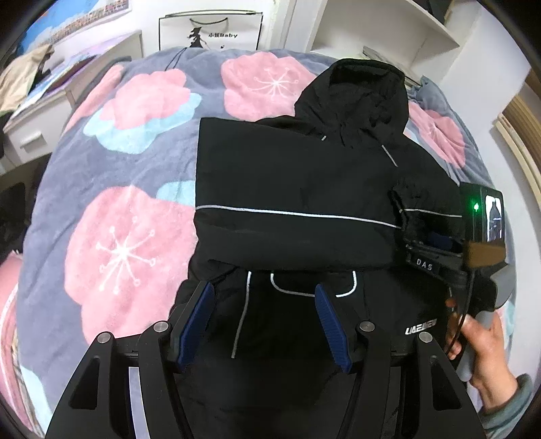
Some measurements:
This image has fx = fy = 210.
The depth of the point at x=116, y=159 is 260 mm.
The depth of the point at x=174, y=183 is 269 mm.
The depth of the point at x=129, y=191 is 250 mm.
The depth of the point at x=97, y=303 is 183 mm.
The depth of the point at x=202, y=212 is 237 mm.
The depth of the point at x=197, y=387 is 174 mm.
